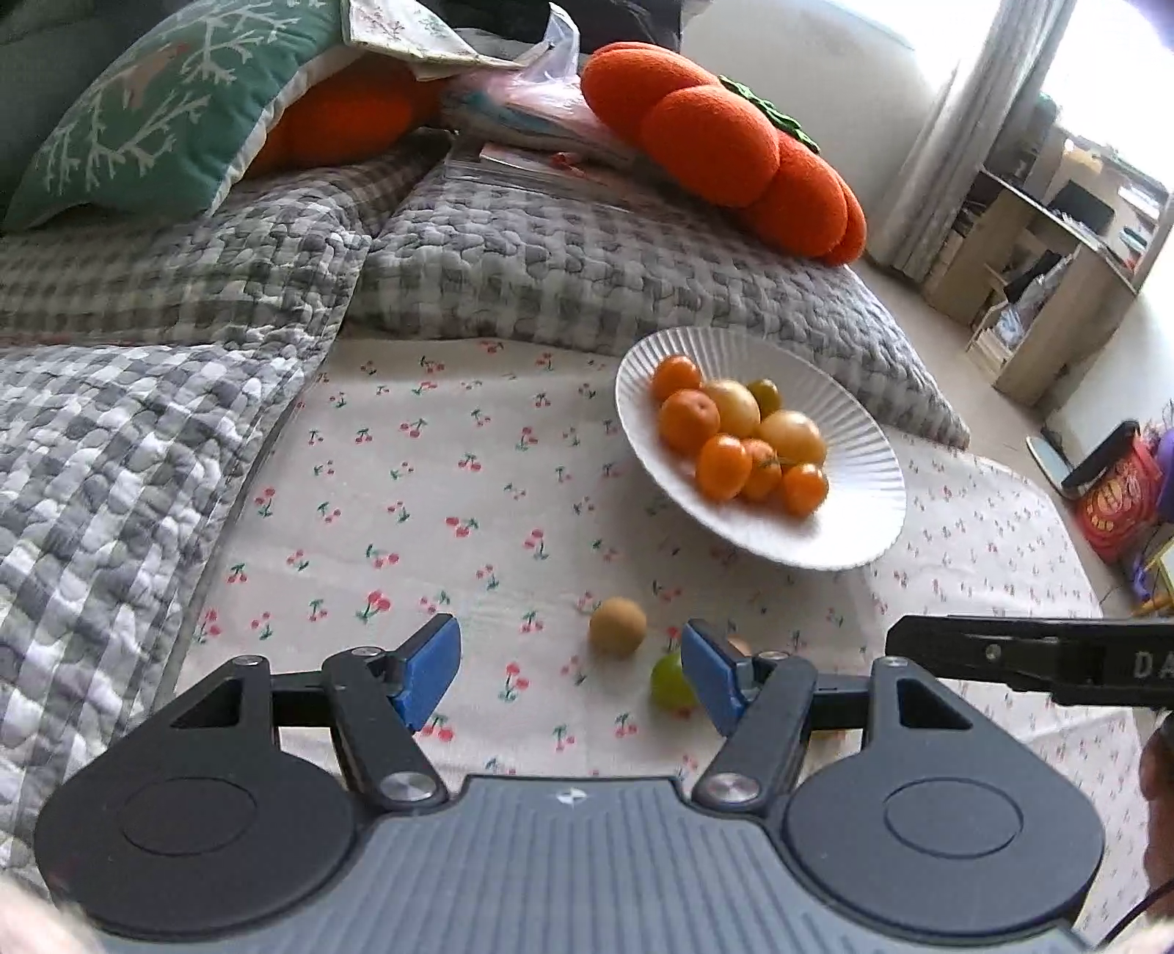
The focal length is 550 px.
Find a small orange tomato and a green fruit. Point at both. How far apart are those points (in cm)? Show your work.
Small orange tomato: pixel (723, 461), depth ~ 29.6 cm
Green fruit: pixel (662, 677), depth ~ 24.1 cm
Difference across the image ~ 11.2 cm
Depth difference = 29.6 - 24.1 = 5.5 cm
Distance = sqrt(difference across the image**2 + depth difference**2) = sqrt(11.2**2 + 5.5**2) = 12.5 cm
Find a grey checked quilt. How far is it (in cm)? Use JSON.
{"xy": [475, 256], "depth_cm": 35.9}
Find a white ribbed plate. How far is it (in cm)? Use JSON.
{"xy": [858, 521], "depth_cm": 31.3}
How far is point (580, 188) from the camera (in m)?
0.457
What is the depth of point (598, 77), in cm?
40.8
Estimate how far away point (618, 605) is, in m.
0.255
